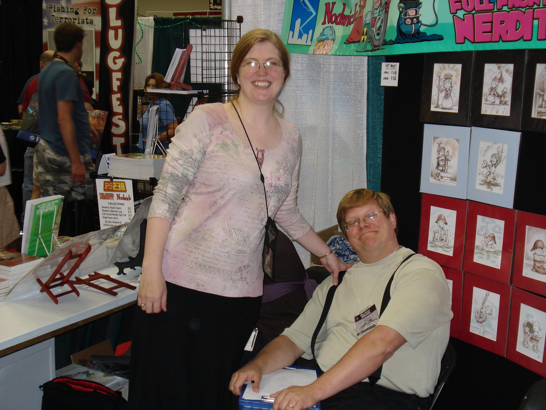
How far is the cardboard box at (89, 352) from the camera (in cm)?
212.9
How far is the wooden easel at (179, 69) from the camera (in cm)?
268.4
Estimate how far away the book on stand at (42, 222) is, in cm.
181.2
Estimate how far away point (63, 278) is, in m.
1.725
